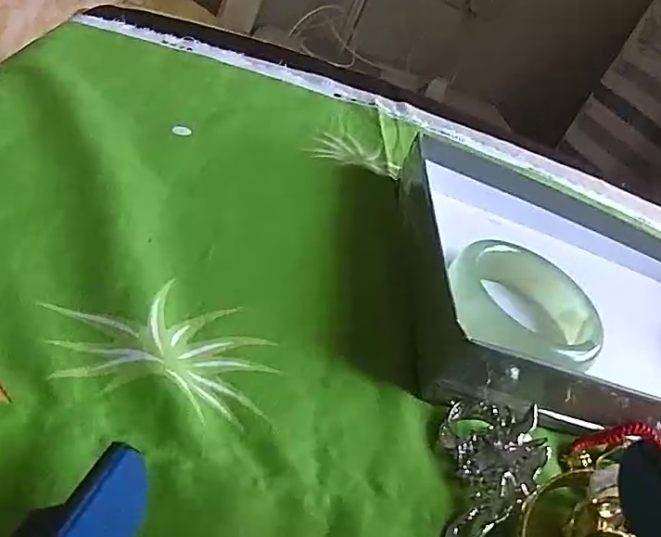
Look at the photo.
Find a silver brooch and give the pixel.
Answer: (492, 466)
